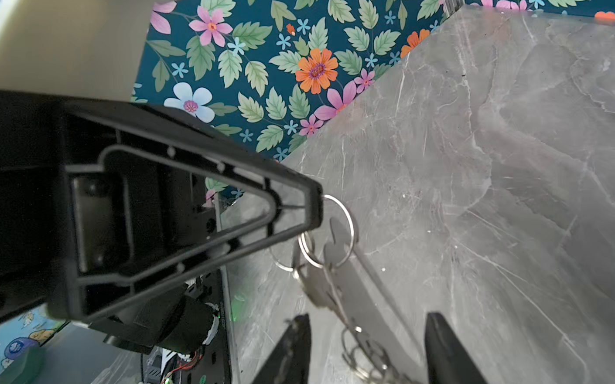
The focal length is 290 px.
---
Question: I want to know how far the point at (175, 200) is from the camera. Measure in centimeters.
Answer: 12.7 centimetres.

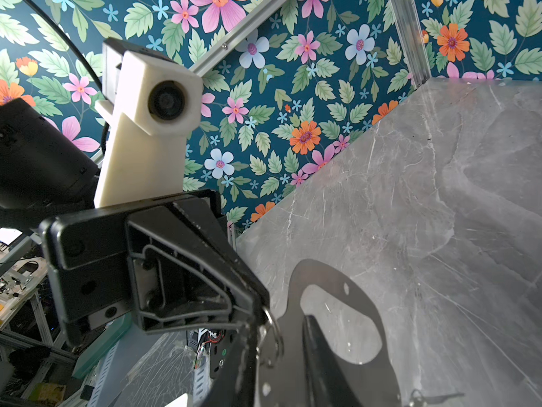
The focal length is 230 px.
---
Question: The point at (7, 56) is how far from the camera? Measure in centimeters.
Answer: 49.6 centimetres.

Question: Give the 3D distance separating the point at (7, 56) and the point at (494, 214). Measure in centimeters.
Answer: 94.6 centimetres.

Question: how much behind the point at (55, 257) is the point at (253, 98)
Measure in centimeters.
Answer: 51.6 centimetres.

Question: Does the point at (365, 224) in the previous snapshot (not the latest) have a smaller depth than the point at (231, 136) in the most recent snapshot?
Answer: Yes.

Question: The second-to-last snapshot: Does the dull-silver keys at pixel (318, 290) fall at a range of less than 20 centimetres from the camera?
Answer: No.

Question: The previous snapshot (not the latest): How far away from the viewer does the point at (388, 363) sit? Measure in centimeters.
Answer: 31.0 centimetres.

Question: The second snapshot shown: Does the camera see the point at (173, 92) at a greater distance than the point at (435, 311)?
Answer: No.

